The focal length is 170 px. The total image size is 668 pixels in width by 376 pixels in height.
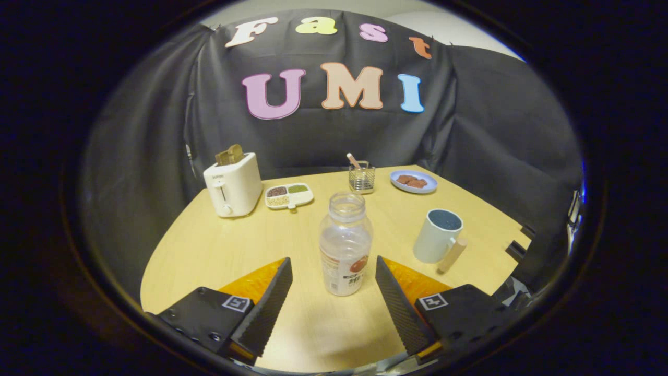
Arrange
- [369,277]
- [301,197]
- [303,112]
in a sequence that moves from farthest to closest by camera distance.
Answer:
[303,112]
[301,197]
[369,277]

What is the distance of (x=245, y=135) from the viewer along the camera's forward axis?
0.611 meters

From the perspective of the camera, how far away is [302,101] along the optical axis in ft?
1.997

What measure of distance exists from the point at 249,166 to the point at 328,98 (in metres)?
0.487

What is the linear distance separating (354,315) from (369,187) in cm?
44.8

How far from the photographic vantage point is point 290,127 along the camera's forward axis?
2.143 feet

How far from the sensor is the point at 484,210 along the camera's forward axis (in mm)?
459

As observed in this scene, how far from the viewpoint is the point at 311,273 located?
0.271m

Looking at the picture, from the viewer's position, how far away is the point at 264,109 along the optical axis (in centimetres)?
58.3

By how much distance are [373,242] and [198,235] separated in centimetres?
43.6

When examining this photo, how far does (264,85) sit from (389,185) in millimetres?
711

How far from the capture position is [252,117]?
1.912ft

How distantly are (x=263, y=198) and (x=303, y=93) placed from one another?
0.516 meters

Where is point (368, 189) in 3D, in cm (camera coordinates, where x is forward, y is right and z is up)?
(56.5, 10.2, 1.9)

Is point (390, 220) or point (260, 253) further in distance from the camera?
point (390, 220)

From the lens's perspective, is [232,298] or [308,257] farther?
[308,257]

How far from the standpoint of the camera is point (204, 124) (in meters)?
0.516

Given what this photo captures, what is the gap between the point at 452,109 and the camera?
0.731 meters

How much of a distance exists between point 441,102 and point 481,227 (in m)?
0.861

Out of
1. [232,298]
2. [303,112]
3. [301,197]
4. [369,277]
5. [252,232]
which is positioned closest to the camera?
[232,298]

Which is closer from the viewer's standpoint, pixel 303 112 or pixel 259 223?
pixel 259 223

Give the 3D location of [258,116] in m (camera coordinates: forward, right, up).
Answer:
(0.590, -0.332, 0.374)

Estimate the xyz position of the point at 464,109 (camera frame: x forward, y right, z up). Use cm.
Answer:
(66.3, 73.4, 56.9)
